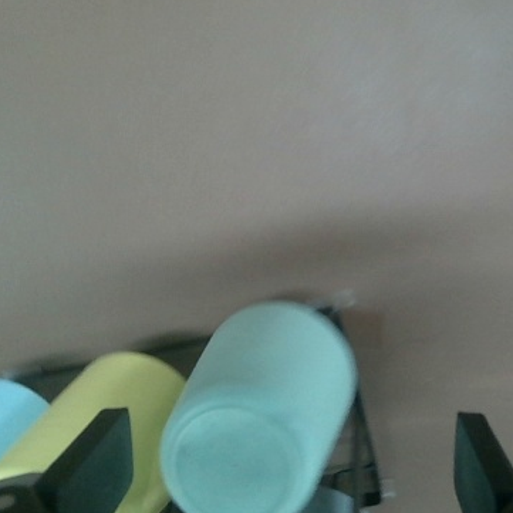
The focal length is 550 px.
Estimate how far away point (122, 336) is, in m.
0.364
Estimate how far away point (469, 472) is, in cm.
13.1
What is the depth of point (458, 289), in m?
0.350
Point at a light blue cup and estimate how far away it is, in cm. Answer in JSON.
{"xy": [257, 418], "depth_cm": 20.0}
